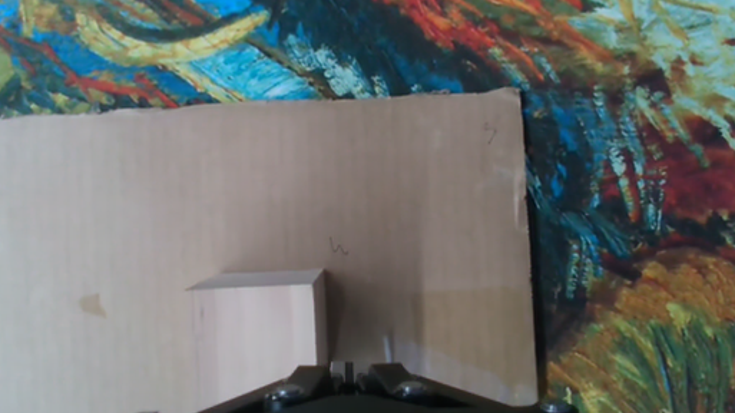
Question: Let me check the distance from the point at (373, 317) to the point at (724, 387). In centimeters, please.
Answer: 19 cm.

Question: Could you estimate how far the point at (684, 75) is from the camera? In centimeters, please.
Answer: 35 cm.

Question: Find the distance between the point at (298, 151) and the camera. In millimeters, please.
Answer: 345 mm.

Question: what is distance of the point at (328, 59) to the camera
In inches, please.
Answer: 14 in.

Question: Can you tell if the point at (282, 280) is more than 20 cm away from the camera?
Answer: Yes.

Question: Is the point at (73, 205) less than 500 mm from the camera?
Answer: Yes.

